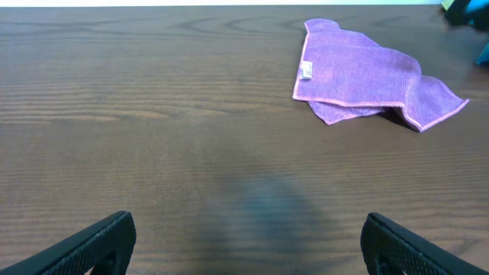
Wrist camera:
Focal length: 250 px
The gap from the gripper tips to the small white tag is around 0.334 metres.
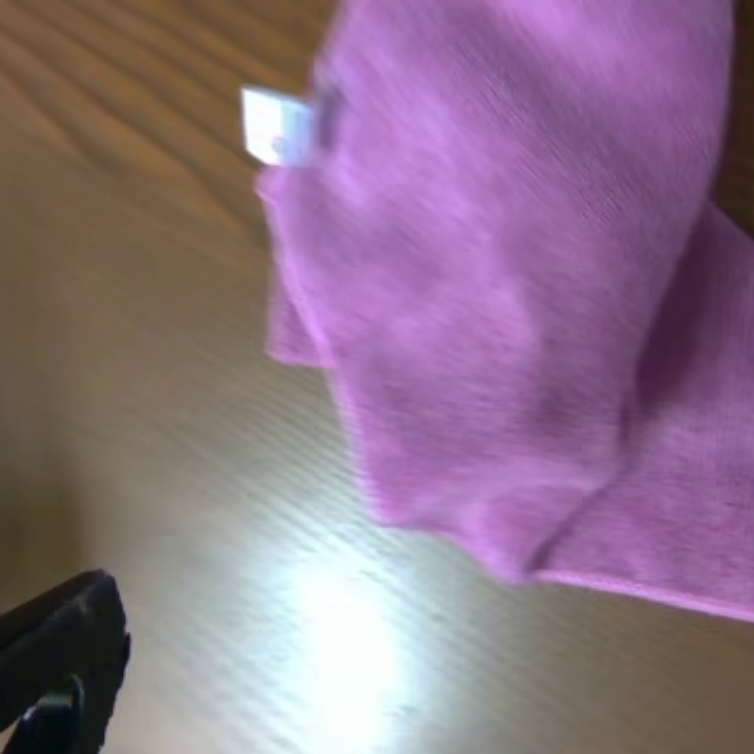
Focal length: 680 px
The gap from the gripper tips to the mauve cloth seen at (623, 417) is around 0.120 metres.
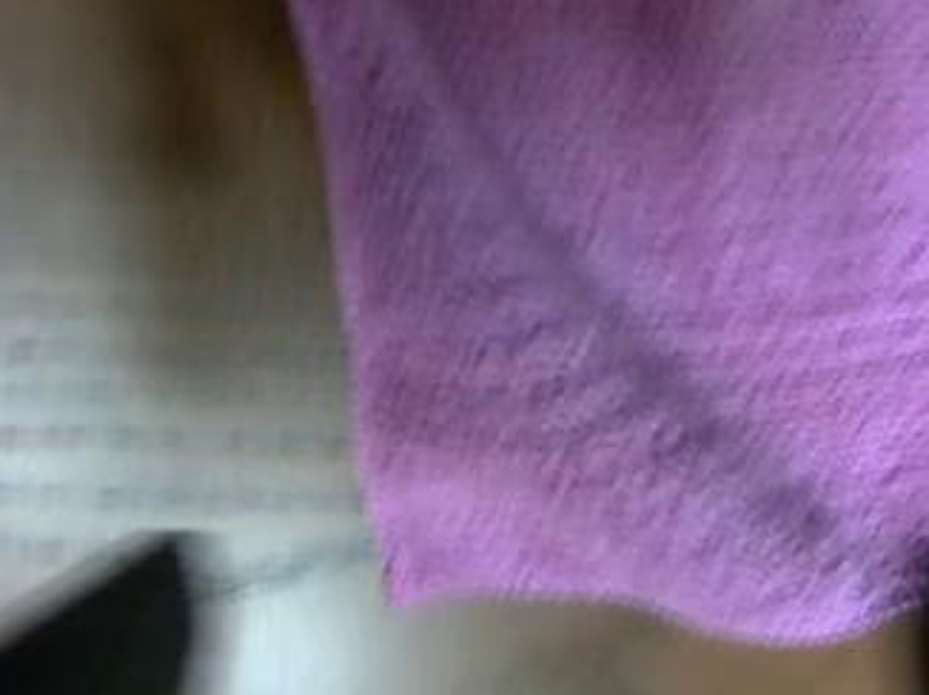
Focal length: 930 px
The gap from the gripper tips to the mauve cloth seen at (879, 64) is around 0.117 metres.
